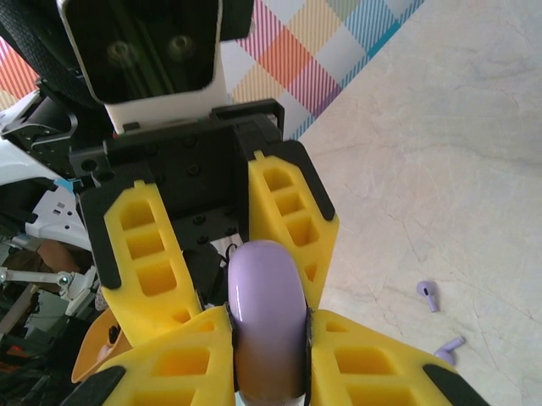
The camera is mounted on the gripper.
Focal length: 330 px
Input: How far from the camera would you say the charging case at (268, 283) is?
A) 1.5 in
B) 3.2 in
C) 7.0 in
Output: B
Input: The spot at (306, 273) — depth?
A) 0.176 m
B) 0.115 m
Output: B
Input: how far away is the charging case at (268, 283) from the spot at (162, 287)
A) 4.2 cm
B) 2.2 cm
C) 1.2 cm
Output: A
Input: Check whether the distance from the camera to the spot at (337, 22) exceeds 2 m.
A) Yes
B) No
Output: B
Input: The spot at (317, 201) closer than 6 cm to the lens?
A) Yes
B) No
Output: B
